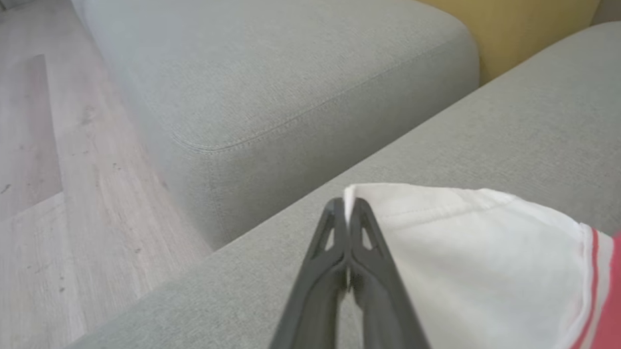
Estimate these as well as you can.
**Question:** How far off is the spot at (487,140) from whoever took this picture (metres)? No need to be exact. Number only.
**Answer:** 0.28

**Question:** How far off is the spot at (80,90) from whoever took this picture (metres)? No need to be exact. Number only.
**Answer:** 1.35

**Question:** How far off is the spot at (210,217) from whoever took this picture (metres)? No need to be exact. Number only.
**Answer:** 0.44

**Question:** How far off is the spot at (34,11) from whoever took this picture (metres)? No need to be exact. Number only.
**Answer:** 2.38

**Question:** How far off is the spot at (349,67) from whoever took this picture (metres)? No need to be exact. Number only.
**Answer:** 0.47

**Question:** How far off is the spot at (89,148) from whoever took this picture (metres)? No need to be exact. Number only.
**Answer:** 1.05

